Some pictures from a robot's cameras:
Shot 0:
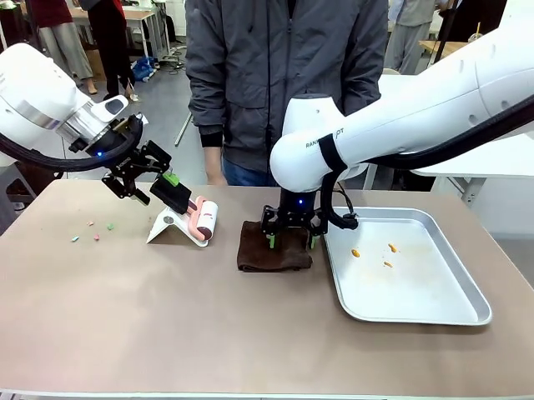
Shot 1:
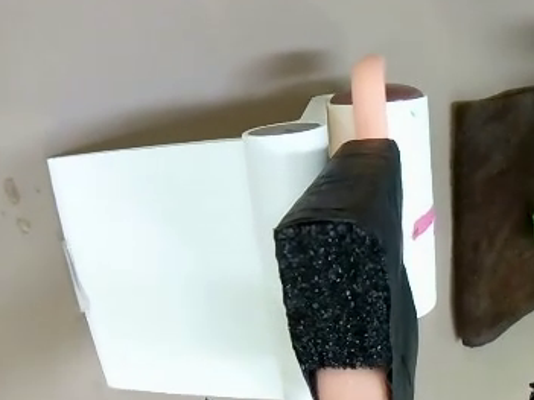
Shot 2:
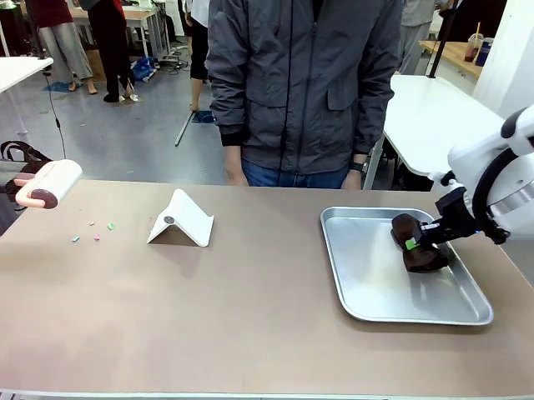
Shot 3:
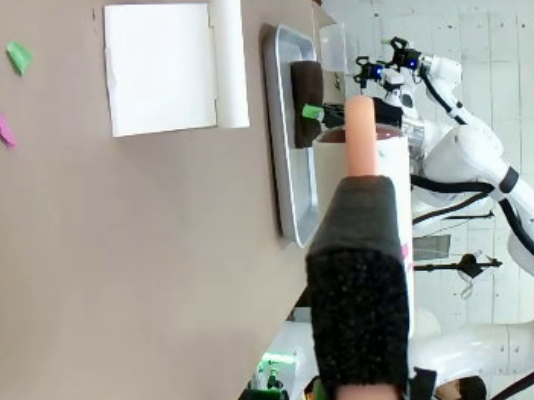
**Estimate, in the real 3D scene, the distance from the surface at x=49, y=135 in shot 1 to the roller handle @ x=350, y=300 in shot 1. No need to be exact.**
151 mm

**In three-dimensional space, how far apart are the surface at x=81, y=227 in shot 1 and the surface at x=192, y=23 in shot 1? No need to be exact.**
96 mm

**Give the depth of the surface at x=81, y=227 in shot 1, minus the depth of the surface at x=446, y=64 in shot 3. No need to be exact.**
-1820 mm

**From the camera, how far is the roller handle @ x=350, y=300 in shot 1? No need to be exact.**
102 mm

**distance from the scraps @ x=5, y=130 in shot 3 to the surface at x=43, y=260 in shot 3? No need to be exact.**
85 mm

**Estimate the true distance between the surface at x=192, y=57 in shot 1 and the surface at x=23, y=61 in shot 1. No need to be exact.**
71 mm

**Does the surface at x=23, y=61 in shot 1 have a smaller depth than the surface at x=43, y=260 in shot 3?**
yes

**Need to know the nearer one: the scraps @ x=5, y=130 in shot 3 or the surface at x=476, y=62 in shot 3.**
the scraps @ x=5, y=130 in shot 3

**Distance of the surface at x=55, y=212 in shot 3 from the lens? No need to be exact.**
343 mm

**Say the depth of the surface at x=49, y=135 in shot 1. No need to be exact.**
205 mm

